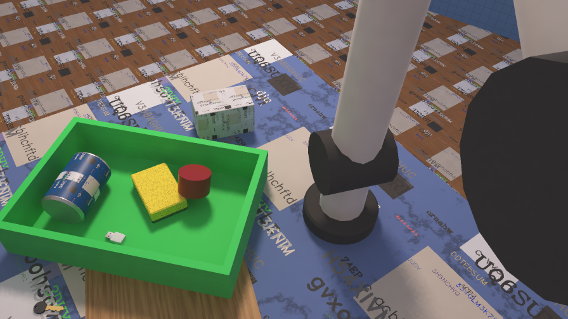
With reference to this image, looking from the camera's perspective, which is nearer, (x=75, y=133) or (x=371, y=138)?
(x=371, y=138)

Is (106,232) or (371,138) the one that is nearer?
(371,138)

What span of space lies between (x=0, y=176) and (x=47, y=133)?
0.424ft

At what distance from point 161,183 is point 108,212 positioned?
0.105 metres

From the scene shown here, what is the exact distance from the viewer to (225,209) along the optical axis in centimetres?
84.2

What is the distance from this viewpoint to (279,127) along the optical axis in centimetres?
100.3

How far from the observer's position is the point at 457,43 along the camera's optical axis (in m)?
2.655

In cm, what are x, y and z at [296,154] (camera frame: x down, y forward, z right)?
(-1.0, 95.0, 2.5)

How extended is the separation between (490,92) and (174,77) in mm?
980

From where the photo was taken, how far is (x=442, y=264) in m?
0.788

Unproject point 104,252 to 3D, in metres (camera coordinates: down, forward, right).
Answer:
(0.141, 0.699, -0.271)

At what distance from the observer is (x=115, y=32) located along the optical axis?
8.439ft

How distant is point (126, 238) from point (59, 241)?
0.375 ft

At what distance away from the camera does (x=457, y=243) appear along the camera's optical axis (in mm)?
819

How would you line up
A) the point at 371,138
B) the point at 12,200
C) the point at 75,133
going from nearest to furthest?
the point at 371,138 → the point at 12,200 → the point at 75,133

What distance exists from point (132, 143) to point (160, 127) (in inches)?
4.21

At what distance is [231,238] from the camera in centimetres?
79.9

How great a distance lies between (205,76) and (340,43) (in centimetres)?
163.7

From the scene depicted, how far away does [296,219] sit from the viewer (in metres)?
0.839

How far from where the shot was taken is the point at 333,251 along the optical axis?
0.796m

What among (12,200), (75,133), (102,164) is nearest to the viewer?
(12,200)

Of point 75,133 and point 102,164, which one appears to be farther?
point 75,133

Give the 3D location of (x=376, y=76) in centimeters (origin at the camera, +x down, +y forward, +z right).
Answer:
(-10.0, 56.3, 11.2)
